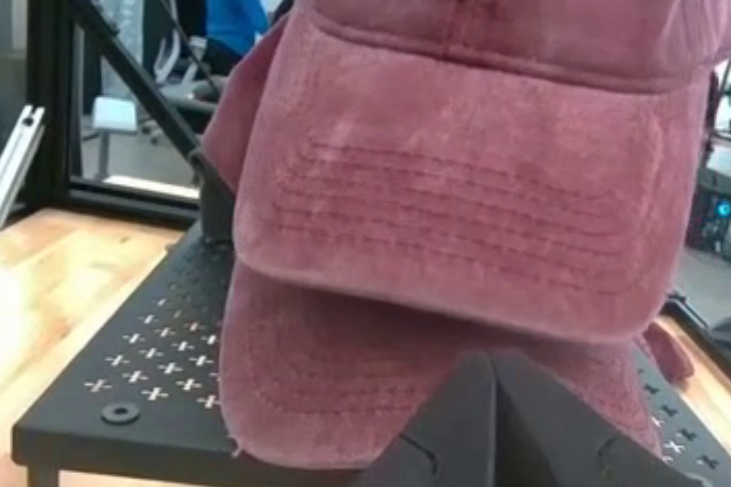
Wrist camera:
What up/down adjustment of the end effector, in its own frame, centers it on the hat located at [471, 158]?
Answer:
Go 21 mm up.
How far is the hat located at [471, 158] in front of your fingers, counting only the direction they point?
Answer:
Around 72 mm to go.
